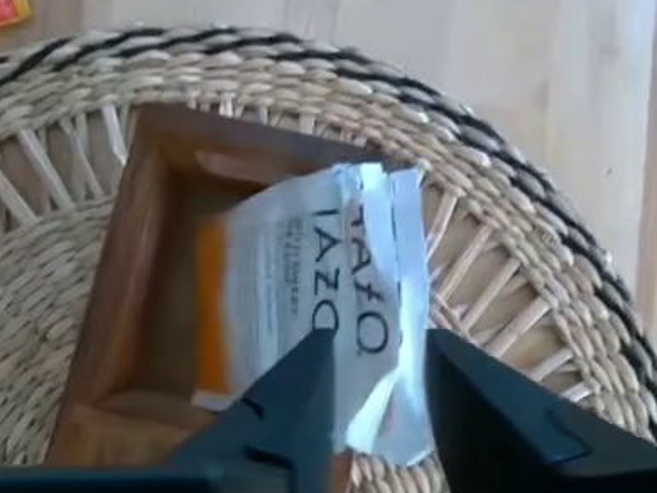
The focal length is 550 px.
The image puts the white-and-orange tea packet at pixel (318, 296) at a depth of 0.129 meters.
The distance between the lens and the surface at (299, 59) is 0.213 meters.
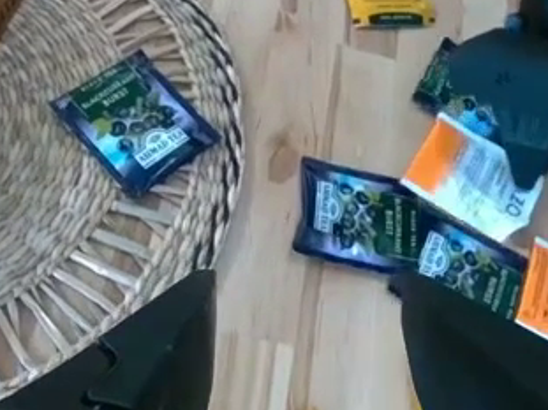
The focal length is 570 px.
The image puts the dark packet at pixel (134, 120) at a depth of 0.325 meters.
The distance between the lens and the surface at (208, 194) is 0.324 meters.
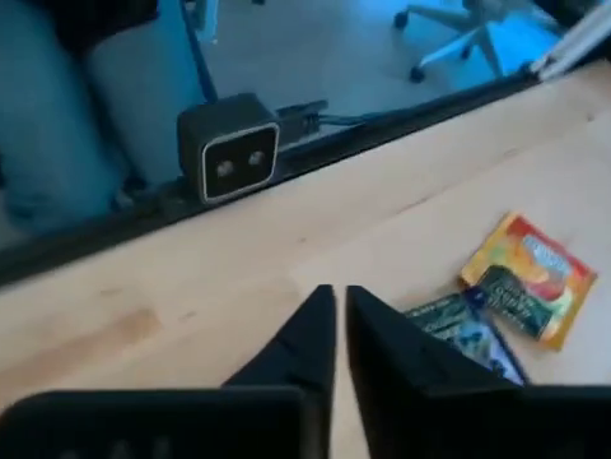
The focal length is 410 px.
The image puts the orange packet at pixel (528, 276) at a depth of 0.249 meters.
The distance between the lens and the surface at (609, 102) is 0.380 meters.
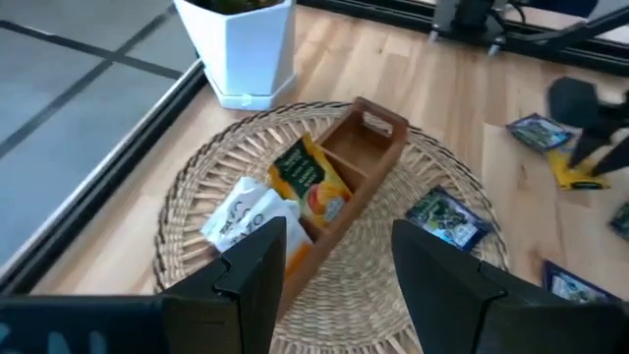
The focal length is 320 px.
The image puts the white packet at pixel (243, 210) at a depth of 0.261 meters.
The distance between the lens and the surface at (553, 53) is 0.543 meters.
